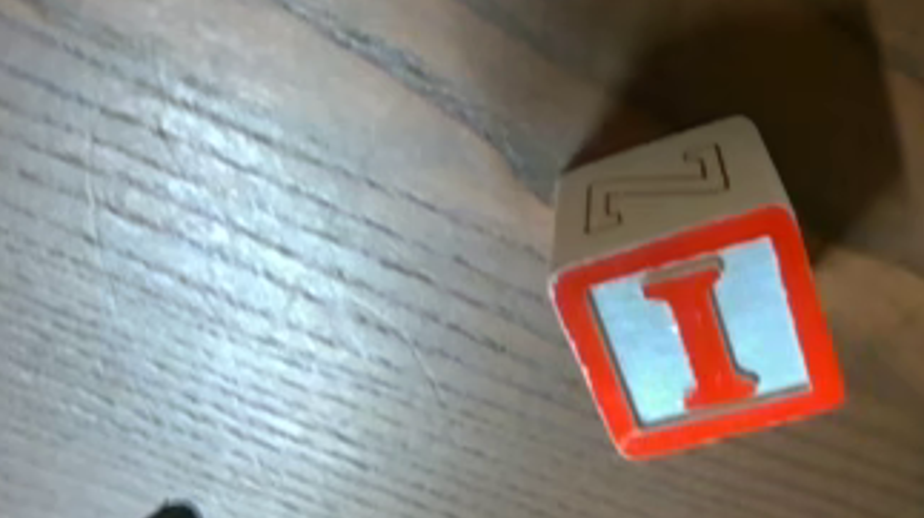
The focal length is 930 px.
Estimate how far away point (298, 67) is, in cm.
13.2
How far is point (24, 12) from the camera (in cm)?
13.0
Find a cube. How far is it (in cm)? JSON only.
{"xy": [682, 267], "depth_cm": 10.9}
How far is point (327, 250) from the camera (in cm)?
14.5
